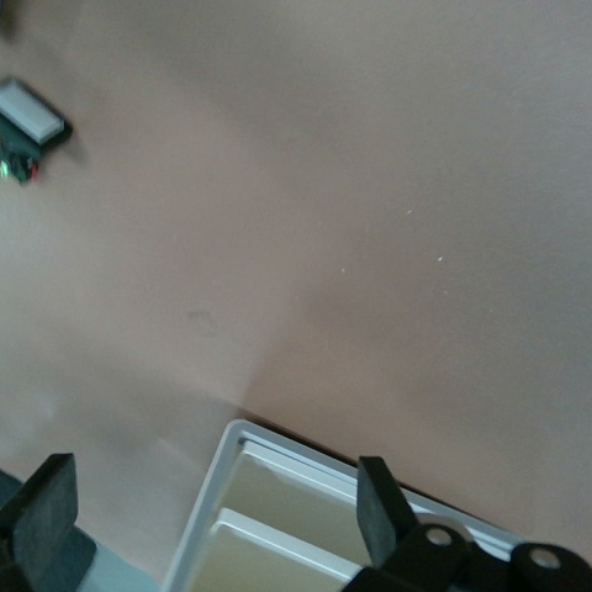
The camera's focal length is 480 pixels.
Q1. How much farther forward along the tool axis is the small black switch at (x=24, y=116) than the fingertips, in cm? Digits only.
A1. 14.5

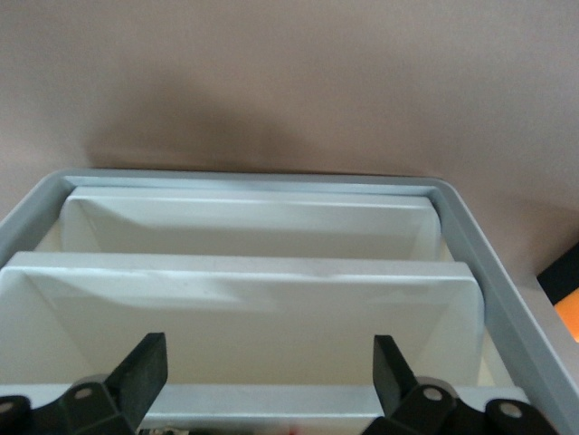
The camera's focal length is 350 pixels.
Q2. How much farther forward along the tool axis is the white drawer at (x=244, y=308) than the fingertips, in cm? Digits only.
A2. 4.1

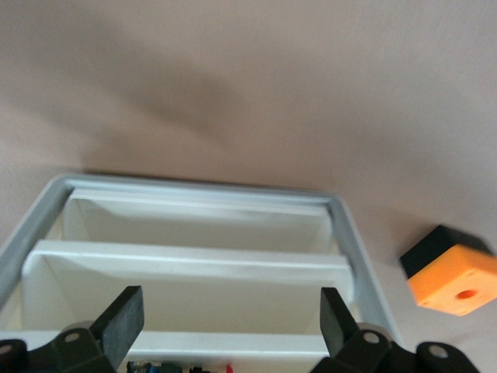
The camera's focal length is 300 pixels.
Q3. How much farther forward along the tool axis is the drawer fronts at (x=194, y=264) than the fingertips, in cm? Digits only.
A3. 7.5

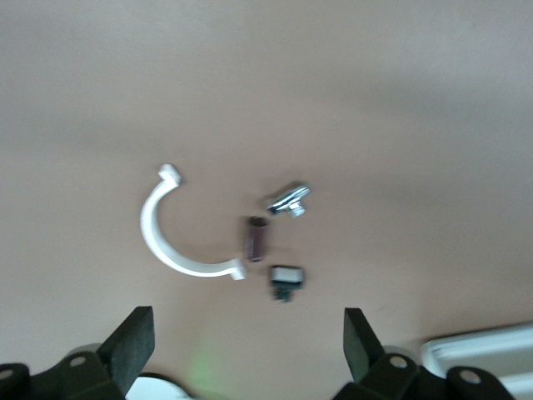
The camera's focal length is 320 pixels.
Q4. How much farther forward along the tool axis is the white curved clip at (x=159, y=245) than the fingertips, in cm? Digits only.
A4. 30.9

